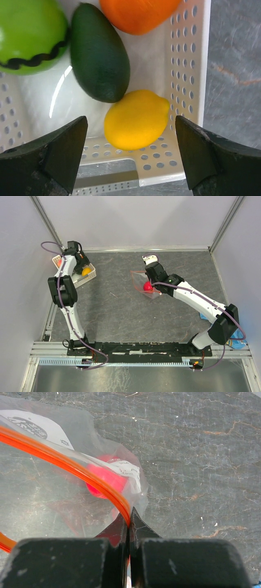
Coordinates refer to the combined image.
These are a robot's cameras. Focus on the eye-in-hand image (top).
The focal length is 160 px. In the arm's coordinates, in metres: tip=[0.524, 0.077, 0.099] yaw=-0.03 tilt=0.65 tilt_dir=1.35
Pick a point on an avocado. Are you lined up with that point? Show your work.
Avocado: pixel (98, 65)
Spot straight below the gripper: (128, 113)
Error right in the picture ~ -0.027 m
Error up in the picture ~ 0.048 m
Picture right, in the arm's axes = (cos(yaw), sin(yaw)) = (cos(-0.03), sin(-0.03)) = (1.000, -0.030)
Picture up, in the arm's axes = (-sin(yaw), cos(yaw)) = (0.030, 1.000)
Move = error right * picture right + error up * picture up = -0.027 * (1.000, -0.030) + 0.048 * (0.030, 1.000) = (-0.026, 0.049) m
Goal = tip + move = (0.524, 0.077) + (-0.026, 0.049) = (0.498, 0.126) m
Distance to move = sqrt((-0.026)**2 + 0.049**2) = 0.055 m
Lined up (within 0.02 m)? 0.055 >= 0.02, so no
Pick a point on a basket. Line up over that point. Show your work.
Basket: pixel (185, 61)
Spot straight below the gripper: (128, 113)
Error right in the picture ~ 0.060 m
Error up in the picture ~ 0.051 m
Picture right, in the arm's axes = (cos(yaw), sin(yaw)) = (cos(-0.03), sin(-0.03)) = (1.000, -0.030)
Picture up, in the arm's axes = (-sin(yaw), cos(yaw)) = (0.030, 1.000)
Move = error right * picture right + error up * picture up = 0.060 * (1.000, -0.030) + 0.051 * (0.030, 1.000) = (0.062, 0.049) m
Goal = tip + move = (0.524, 0.077) + (0.062, 0.049) = (0.586, 0.126) m
Distance to move = sqrt(0.062**2 + 0.049**2) = 0.079 m
Lined up to begin with (within 0.02 m)? 0.079 >= 0.02, so no
